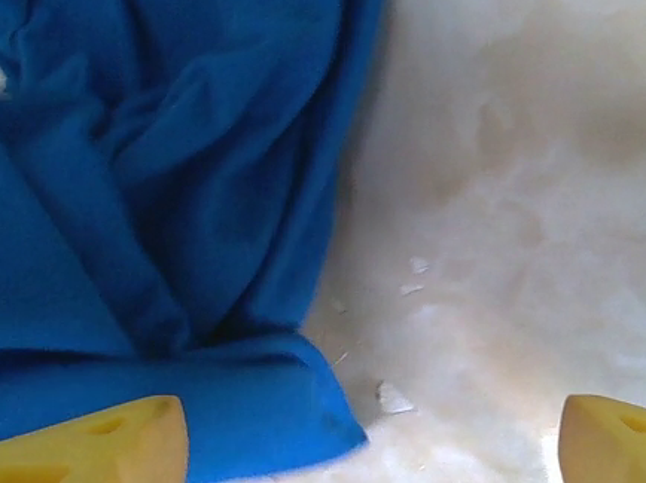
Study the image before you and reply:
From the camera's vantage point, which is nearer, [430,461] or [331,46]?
[331,46]

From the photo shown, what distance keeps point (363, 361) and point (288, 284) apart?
0.049 metres

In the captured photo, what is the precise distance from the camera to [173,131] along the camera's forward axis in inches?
8.09

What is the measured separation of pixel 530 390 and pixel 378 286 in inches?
2.63

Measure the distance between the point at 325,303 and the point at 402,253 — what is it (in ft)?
0.165

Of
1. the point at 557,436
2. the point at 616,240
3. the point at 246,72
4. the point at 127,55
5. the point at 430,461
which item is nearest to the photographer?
the point at 616,240

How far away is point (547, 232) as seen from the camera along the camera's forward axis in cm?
16.8

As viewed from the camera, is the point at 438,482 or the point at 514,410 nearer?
the point at 514,410

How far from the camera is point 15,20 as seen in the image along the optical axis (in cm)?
38.6

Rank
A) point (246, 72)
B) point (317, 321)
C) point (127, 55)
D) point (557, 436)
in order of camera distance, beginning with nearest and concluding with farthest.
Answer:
1. point (557, 436)
2. point (246, 72)
3. point (317, 321)
4. point (127, 55)

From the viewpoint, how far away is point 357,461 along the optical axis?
9.80 inches

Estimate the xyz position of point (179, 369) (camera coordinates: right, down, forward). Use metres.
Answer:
(-0.042, 0.037, 0.179)

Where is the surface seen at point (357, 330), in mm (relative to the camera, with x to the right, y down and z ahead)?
(14, 35, 235)

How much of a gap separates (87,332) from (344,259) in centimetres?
10.1

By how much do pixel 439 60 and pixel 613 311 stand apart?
93mm

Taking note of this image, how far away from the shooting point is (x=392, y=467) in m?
0.235

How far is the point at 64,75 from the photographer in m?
0.339

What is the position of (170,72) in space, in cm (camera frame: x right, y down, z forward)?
(-7.5, -8.4, 29.0)

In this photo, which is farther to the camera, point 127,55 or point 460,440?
point 127,55

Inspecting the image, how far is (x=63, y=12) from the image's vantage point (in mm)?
358

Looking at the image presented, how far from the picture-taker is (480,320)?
19.1cm

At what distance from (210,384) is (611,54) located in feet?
0.480

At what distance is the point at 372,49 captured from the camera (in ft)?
0.653
